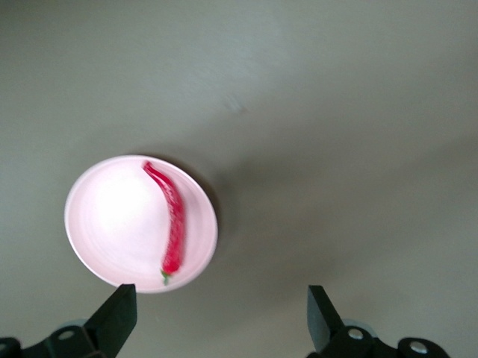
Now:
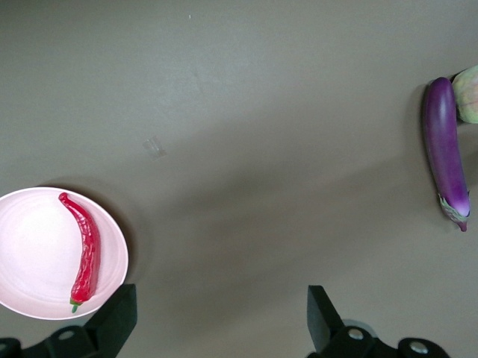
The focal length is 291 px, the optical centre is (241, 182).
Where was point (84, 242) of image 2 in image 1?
[172, 213]
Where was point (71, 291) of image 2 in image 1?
[161, 263]
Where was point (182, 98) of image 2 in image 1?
[263, 46]
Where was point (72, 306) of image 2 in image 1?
[163, 278]
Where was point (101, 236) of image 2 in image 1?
[186, 206]
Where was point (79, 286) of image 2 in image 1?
[170, 258]
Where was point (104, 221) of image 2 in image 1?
[189, 190]
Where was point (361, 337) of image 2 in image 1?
on the gripper
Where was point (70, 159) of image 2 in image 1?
[150, 126]
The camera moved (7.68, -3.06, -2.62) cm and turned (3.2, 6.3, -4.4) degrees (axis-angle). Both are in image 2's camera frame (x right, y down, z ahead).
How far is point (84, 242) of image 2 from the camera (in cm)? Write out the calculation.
In image 1: (172, 213)
Lens distortion: small
Without the rotation = (172, 213) rotated by (-3.2, -6.3, 4.4) degrees = (134, 224)
Shift in x = 134 - 84 = 50 px
Pixels from centre = 134 - 241 = -107 px
Depth = (focal length * move right - pixels from centre * move ahead) / shift = (291 * 7.68 - (-107) * (-2.62)) / 50 = (2234.88 - 280.34) / 50 = 1954.54 / 50 = 39.1 cm
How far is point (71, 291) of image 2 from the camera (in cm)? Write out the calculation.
In image 1: (161, 263)
Lens distortion: small
Without the rotation = (161, 263) rotated by (-3.2, -6.3, 4.4) degrees = (117, 276)
Shift in x = 117 - 71 = 46 px
Pixels from centre = 117 - 241 = -124 px
Depth = (focal length * move right - pixels from centre * move ahead) / shift = (291 * 7.68 - (-124) * (-2.62)) / 46 = (2234.88 - 324.88) / 46 = 1910 / 46 = 41.5 cm
